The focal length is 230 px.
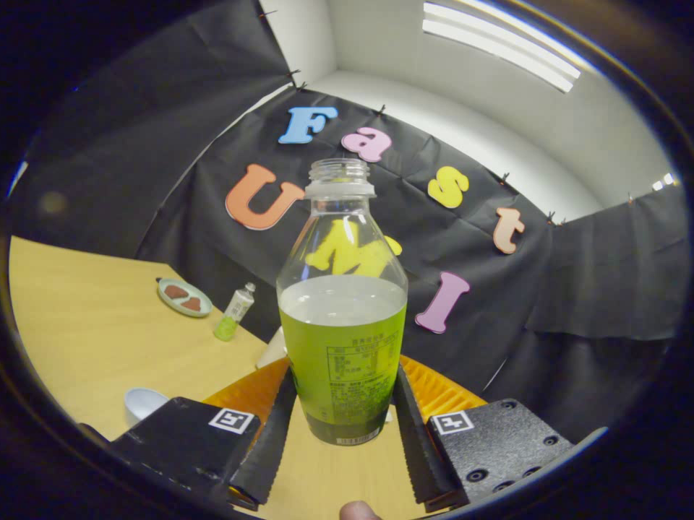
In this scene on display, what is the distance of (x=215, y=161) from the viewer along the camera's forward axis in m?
0.93

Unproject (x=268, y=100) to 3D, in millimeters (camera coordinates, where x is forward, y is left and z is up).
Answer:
(1005, 472, 1109)

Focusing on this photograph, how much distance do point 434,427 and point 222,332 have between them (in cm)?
69.4

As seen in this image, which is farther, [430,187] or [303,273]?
[430,187]

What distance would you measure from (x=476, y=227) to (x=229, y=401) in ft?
3.56

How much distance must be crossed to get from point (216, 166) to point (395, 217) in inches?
35.79

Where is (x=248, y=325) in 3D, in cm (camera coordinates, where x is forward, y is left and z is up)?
(82.9, 39.1, -29.5)

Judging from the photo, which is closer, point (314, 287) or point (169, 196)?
point (314, 287)

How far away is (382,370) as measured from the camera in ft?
0.33

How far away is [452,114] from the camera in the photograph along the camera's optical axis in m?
1.02

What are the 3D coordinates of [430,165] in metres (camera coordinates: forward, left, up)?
(0.965, -0.392, 0.513)

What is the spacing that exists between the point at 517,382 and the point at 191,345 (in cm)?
112.0

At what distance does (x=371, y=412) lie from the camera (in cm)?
10.6

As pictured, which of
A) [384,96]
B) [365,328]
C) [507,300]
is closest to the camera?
[365,328]

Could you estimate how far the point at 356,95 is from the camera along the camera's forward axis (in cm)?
104.5

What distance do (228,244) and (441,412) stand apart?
3.185ft

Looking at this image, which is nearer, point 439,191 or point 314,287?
point 314,287

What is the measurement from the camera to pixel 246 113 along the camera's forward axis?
0.98 metres

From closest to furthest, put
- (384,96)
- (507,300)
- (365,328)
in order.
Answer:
(365,328), (507,300), (384,96)

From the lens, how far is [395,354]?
106 millimetres

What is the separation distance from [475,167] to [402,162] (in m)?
0.40

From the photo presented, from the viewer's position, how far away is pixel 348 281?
3.76 inches

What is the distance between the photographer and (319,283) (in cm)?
9.6
